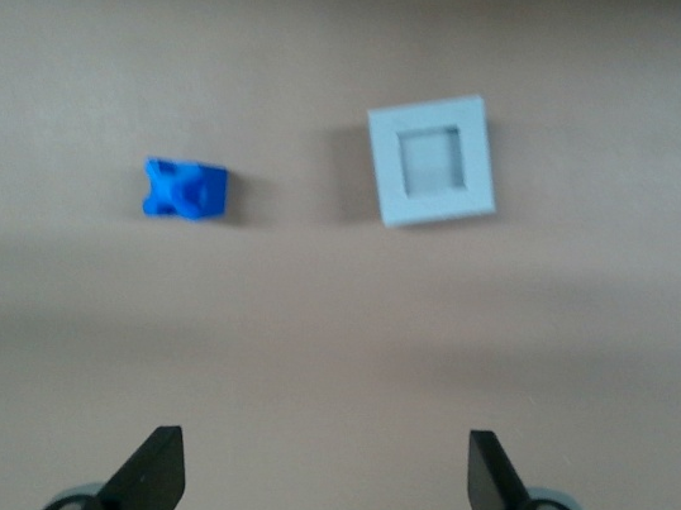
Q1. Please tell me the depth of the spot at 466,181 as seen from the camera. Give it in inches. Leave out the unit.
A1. 15.4

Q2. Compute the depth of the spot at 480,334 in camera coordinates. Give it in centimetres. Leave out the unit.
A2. 48.5

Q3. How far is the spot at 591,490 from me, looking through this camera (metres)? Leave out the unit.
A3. 0.504

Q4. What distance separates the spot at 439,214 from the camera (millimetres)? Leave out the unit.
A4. 392

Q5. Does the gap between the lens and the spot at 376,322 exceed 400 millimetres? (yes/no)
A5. Yes.

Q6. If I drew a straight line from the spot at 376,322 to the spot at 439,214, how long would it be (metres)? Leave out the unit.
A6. 0.144

